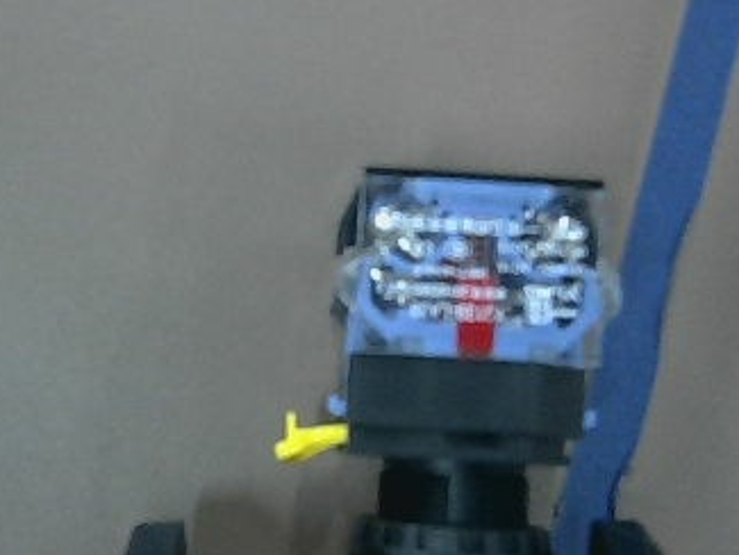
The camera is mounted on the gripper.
the spot at pixel 485,44 depth estimate: 17.4 cm.
the spot at pixel 333,176 rearward offset from the button at pixel 471,351: 3.0 cm.
camera-to-spot at pixel 626,32 distance: 17.6 cm.
distance from camera to the spot at pixel 376,35: 17.3 cm.
distance from the spot at pixel 485,44 to the button at pixel 471,351: 5.8 cm.
Euclidean distance the spot at pixel 626,32 to the spot at pixel 503,499: 8.0 cm.
